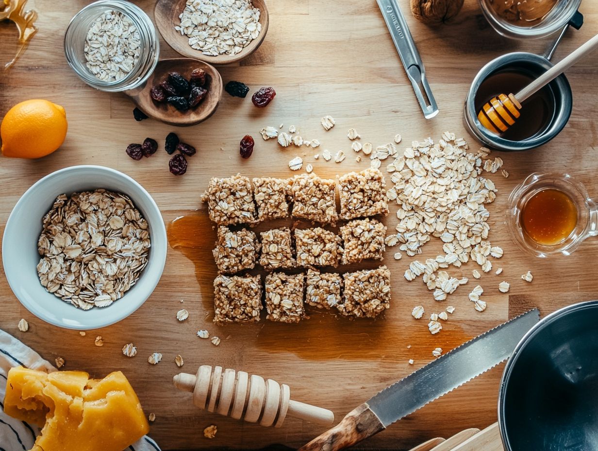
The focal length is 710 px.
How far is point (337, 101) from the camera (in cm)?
74.6
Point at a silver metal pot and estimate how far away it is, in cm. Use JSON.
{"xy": [552, 92], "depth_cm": 73.0}
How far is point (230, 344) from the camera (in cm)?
74.1
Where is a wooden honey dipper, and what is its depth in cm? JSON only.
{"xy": [247, 397], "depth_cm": 67.5}
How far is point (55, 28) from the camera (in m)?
0.738
